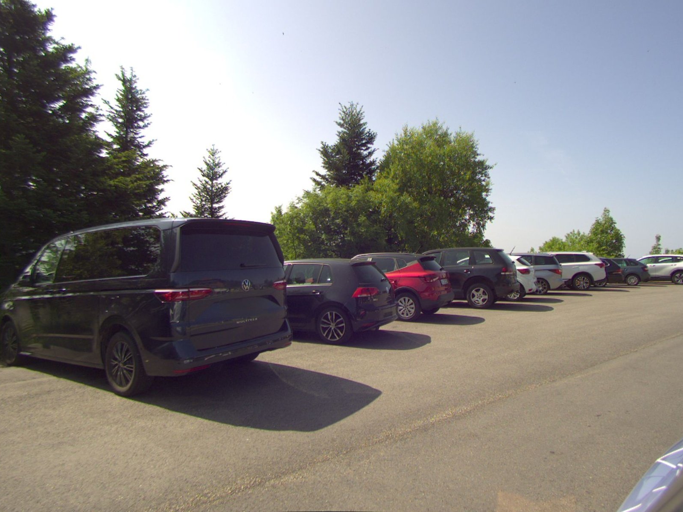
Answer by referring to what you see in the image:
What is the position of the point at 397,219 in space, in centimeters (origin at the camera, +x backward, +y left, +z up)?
(-1907, -250, 159)

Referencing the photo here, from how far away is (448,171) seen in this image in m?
22.5

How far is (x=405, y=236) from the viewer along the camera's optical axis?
1902cm

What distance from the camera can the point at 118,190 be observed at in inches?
421

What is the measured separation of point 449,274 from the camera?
1023 cm

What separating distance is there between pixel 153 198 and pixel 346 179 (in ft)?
34.1

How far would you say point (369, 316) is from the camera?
7.08 m

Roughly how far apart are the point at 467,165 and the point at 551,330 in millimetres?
15806

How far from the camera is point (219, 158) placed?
68.5 ft

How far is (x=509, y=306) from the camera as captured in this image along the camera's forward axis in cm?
1239

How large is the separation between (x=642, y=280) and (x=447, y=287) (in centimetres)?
1790

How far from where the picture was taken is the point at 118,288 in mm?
4607

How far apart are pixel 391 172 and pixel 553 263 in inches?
330

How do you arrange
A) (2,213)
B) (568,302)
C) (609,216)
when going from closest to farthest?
(2,213)
(568,302)
(609,216)

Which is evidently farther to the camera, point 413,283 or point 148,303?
point 413,283

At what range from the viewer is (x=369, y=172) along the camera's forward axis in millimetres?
22554

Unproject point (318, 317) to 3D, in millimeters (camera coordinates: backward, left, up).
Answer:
(-7385, 407, -1029)

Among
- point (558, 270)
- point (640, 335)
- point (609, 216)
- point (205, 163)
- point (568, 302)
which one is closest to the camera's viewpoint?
point (640, 335)

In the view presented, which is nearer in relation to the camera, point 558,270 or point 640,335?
point 640,335

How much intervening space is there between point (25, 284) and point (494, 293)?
10.6 m

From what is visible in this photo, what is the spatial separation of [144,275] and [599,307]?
464 inches

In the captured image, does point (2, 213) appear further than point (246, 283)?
Yes

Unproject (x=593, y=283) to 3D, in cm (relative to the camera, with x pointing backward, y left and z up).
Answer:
(-1843, -1076, -112)
